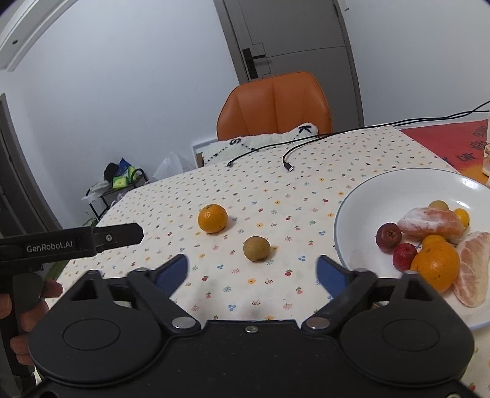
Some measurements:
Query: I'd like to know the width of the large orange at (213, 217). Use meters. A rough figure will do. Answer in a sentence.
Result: The large orange at (213, 217) has a width of 0.04 m.
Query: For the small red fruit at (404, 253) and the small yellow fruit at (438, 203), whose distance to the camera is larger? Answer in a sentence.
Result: Comparing the small red fruit at (404, 253) with the small yellow fruit at (438, 203), the object at greater depth is the small yellow fruit.
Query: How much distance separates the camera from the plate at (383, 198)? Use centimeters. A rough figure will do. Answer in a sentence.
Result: The range from the camera to the plate at (383, 198) is 23 cm.
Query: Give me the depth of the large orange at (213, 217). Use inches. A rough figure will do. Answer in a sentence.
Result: The camera sees the large orange at (213, 217) at a depth of 11 in.
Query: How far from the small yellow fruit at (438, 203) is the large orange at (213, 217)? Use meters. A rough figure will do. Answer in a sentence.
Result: In the real scene, the large orange at (213, 217) and the small yellow fruit at (438, 203) are separated by 0.27 m, point to point.
